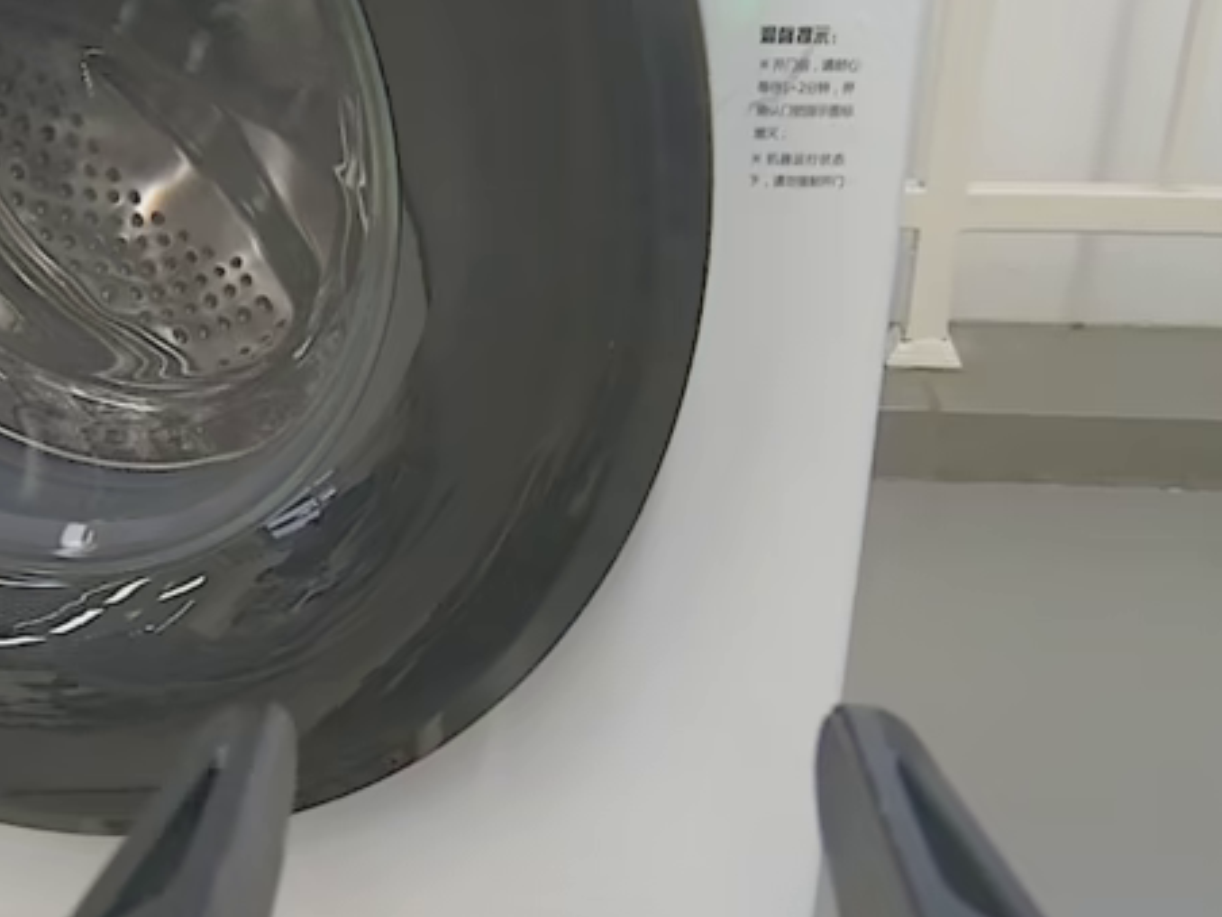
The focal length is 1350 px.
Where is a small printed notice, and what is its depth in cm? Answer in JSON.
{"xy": [804, 74], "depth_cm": 37.2}
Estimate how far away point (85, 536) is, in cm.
50.3
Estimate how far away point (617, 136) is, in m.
0.34
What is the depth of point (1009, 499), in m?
1.18
